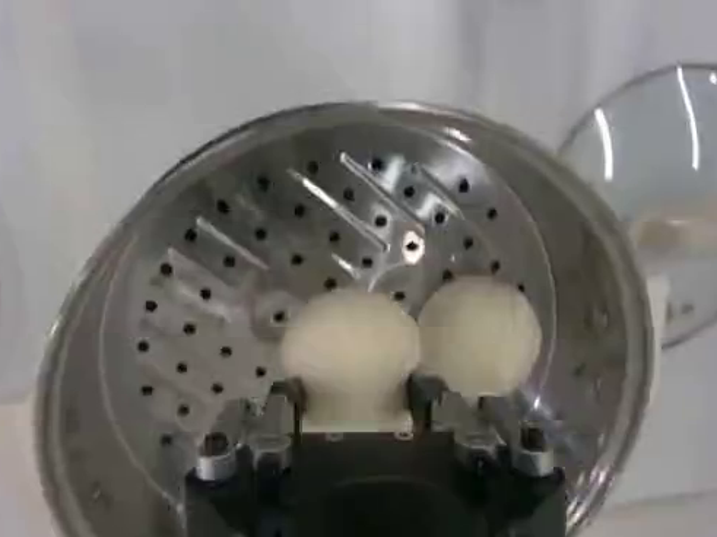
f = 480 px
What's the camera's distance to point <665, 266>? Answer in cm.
50.3 cm
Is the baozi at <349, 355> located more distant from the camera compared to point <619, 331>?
No
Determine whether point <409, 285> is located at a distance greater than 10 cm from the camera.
Yes
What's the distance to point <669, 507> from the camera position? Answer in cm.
59.5 cm
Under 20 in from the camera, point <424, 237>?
Yes
